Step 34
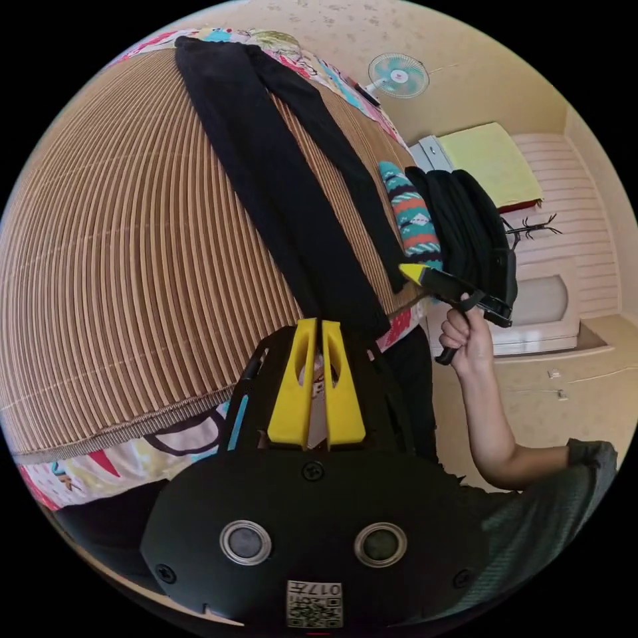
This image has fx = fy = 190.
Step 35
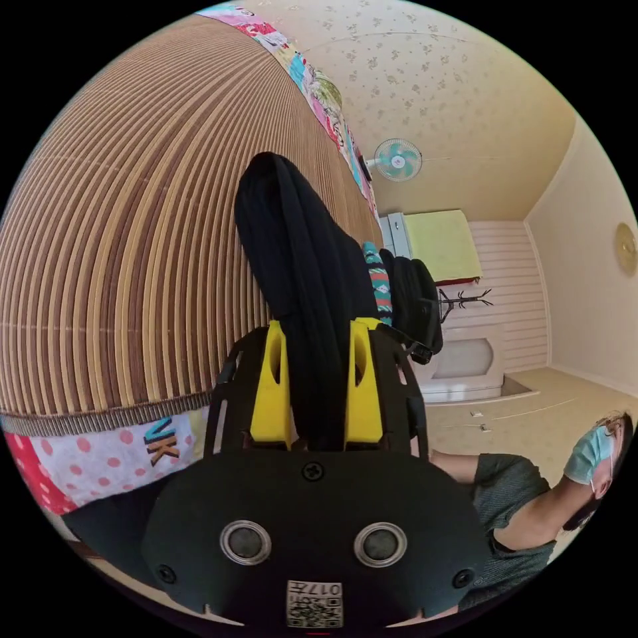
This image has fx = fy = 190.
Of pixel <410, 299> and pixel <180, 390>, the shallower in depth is pixel <180, 390>.
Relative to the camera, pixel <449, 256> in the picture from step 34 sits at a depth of 0.51 m.
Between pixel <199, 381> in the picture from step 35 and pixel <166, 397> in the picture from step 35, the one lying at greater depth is pixel <199, 381> in the picture from step 35.
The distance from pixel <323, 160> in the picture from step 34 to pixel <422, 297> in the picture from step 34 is 0.53 m.
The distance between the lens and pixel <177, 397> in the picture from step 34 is 0.14 m.
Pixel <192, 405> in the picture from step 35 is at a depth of 0.14 m.
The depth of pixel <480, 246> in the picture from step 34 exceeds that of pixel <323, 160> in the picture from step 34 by 0.13 m.
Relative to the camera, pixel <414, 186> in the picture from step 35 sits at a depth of 1.84 m.
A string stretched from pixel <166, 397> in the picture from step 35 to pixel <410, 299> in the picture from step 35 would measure 0.93 m.
